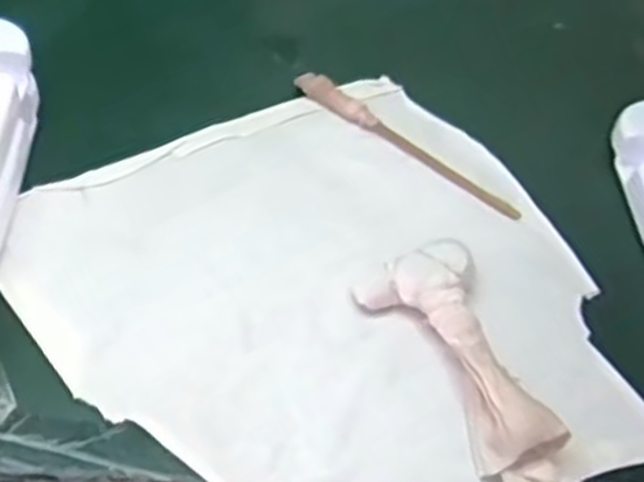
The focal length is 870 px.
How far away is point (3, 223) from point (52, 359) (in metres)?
0.105

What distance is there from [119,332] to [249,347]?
0.084m

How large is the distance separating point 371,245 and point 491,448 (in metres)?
0.159

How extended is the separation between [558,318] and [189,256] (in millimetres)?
253

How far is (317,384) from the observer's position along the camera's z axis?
1.820 feet

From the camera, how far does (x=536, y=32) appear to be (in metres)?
0.797

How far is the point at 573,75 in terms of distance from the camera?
0.782 meters

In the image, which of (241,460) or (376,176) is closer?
(241,460)

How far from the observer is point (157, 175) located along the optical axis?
0.642 metres

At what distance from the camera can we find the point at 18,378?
0.539 meters

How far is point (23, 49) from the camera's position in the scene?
61.1 cm

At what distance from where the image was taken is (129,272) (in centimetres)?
58.4

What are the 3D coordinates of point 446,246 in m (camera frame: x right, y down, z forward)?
(0.083, 0.003, 0.595)

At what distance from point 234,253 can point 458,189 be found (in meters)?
0.180

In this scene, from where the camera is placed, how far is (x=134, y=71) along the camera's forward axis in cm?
71.6

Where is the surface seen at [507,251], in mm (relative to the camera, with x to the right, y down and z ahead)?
(130, 7, 623)

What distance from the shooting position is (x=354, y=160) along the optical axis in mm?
661

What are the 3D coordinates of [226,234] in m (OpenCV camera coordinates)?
(-0.068, -0.005, 0.613)

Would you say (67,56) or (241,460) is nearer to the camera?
(241,460)

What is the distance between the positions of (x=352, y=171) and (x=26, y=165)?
24.2 cm
